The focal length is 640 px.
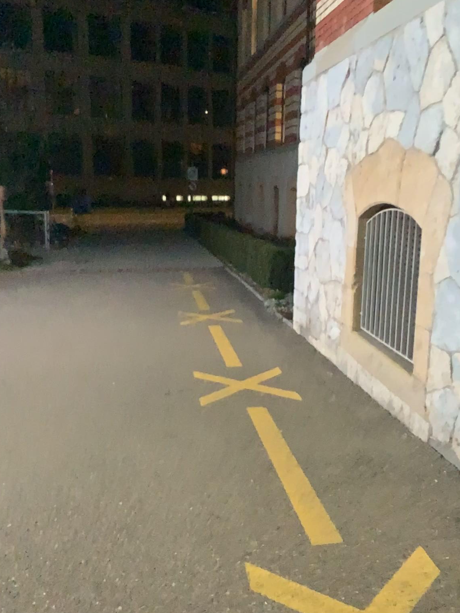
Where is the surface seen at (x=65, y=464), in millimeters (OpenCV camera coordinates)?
(-980, 940, 3852)

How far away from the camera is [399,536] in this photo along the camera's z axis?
9.64ft

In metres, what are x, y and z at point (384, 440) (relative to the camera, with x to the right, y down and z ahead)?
(1.00, 0.87, 4.14)

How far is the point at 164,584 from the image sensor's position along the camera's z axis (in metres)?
2.61

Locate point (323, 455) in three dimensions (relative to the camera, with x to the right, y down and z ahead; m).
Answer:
(0.58, 0.91, 3.93)

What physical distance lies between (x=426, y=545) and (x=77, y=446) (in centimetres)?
226

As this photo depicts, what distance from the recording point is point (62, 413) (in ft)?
15.5

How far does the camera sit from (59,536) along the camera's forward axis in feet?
9.92

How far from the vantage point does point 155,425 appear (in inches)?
178

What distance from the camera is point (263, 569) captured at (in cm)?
270

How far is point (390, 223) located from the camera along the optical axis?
4.74 meters

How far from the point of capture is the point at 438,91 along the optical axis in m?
3.70

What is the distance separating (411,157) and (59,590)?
3.26m

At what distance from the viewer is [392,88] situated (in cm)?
437

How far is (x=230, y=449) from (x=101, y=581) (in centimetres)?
153
